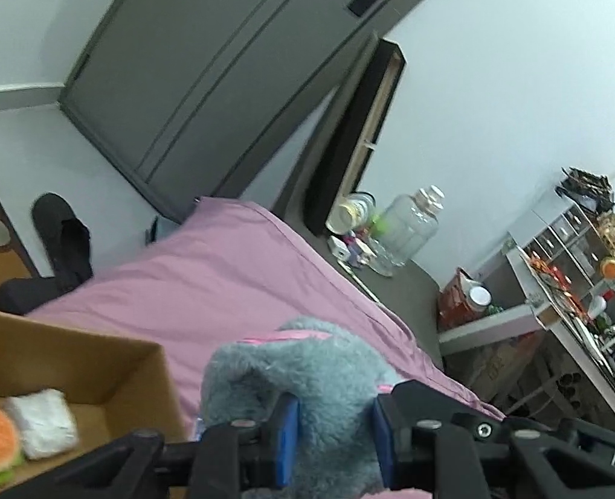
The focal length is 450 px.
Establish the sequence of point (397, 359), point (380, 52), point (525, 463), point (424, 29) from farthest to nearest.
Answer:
point (424, 29) > point (380, 52) > point (397, 359) > point (525, 463)

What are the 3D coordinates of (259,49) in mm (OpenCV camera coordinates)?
(-142, -571, 1192)

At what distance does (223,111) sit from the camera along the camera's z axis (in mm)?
1271

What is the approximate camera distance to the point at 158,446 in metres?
0.088

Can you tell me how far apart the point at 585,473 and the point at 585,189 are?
111.8 cm

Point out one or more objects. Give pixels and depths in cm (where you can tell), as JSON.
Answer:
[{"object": "cardboard box", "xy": [126, 371], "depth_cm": 28.8}, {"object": "grey-blue plush toy", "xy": [301, 379], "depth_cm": 13.8}, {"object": "clear jar", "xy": [407, 225]}, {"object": "grey door", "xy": [239, 56], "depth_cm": 121.2}]

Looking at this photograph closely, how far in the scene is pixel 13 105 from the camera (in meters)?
1.188

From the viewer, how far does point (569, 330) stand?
2.388 feet

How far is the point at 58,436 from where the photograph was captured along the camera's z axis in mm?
241

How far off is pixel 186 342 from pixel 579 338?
69.8cm

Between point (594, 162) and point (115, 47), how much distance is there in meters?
1.496

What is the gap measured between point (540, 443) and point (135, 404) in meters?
0.273

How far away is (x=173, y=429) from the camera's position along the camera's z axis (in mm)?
252

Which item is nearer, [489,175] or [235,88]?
[489,175]

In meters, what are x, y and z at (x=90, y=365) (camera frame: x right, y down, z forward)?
(-0.145, 0.073, 0.267)

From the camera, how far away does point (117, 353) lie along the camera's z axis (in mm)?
269

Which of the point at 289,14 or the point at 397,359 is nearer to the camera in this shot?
the point at 397,359

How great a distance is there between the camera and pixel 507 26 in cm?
99.9
